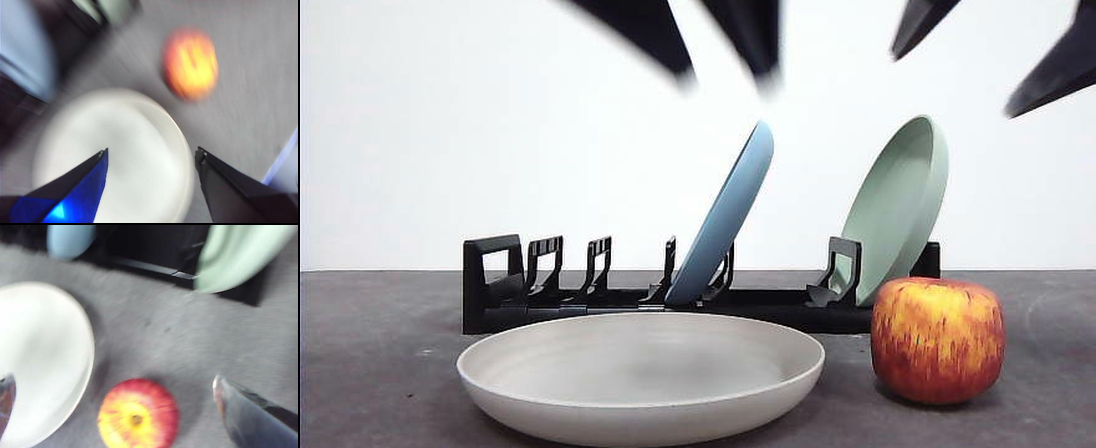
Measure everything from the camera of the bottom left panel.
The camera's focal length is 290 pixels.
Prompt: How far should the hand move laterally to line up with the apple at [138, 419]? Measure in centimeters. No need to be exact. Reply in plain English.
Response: The side offset from the fingertips to the apple at [138, 419] works out to 2 cm right.

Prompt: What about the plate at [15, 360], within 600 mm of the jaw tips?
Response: Yes.

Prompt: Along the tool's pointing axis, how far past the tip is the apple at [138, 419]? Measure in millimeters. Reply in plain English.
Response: In the gripper's forward direction, the gap from the tips to the apple at [138, 419] measures 80 mm.

